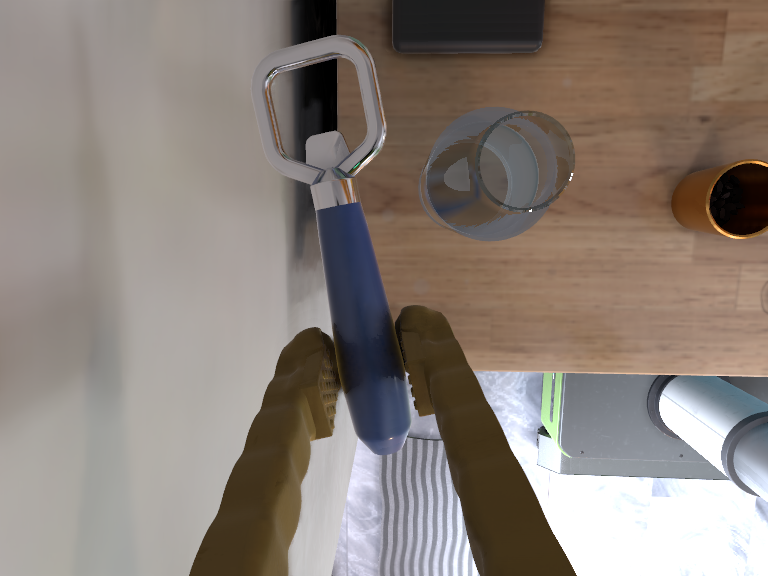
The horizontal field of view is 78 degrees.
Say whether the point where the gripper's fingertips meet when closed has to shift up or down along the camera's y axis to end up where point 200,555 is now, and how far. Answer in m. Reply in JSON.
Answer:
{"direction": "down", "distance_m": 0.023}

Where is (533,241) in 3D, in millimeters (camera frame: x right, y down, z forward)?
(134, -42, 429)

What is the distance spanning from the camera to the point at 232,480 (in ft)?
0.330

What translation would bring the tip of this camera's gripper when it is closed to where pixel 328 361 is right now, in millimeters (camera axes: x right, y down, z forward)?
(-13, 1, -13)

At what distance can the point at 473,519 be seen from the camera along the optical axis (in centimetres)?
7.8

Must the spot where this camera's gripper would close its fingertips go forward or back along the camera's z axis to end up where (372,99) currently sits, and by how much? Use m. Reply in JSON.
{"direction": "back", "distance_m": 0.021}

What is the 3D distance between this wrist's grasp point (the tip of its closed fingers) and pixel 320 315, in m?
0.479

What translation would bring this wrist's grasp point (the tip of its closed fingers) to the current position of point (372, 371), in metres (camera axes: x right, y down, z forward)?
(0.002, 0.005, -0.014)

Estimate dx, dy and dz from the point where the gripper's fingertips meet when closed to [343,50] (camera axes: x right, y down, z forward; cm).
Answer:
(-0.7, -9.7, -2.3)

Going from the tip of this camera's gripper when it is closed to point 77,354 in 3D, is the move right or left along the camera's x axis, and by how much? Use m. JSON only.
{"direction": "left", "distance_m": 0.097}

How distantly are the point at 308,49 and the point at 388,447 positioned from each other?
13.4cm

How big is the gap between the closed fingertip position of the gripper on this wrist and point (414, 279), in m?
0.271

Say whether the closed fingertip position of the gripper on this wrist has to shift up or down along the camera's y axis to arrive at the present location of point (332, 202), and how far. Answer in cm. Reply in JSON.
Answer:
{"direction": "up", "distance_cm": 5.0}

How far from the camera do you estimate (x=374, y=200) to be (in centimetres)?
42.9

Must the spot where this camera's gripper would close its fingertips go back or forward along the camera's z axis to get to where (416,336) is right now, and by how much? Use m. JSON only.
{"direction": "back", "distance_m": 0.020}

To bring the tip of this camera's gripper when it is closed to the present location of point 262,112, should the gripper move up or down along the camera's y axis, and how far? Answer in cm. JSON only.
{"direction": "up", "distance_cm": 8.1}

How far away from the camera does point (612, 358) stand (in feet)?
1.455

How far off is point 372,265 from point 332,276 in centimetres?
1.4

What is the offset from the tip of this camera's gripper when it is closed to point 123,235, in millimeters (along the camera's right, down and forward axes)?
(-96, -44, 14)

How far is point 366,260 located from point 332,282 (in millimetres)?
13
